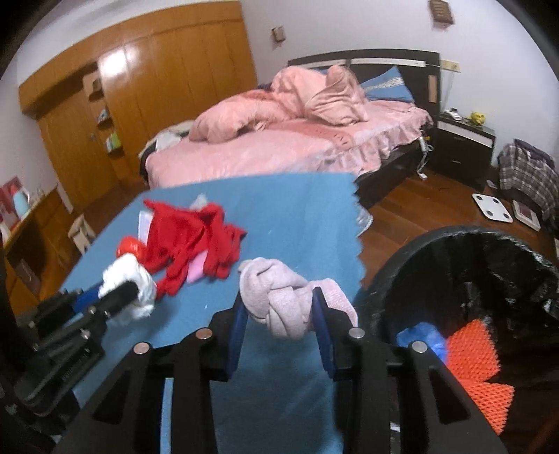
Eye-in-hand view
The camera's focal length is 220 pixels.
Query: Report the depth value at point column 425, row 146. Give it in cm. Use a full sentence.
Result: The estimated depth of point column 425, row 146 from the camera is 114.9 centimeters.
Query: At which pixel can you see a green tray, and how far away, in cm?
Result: The camera can't see the green tray from here.
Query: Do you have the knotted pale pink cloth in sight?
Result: Yes
